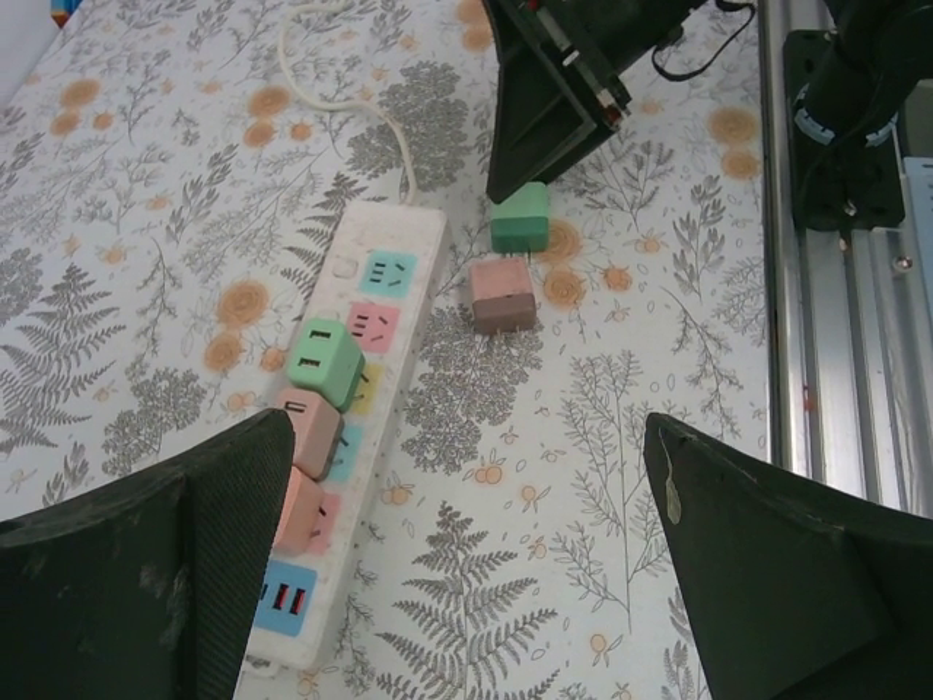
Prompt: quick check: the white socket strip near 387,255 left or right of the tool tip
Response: Left.

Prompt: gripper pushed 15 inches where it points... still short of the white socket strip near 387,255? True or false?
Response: False.

